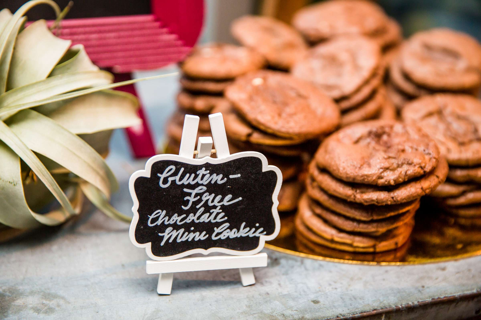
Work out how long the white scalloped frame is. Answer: Approx. 8.5 cm
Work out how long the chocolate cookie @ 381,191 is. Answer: Approx. 7.9 cm
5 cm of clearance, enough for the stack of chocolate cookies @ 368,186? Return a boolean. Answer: False
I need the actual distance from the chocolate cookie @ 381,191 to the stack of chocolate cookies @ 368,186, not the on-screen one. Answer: Approx. 0.9 cm
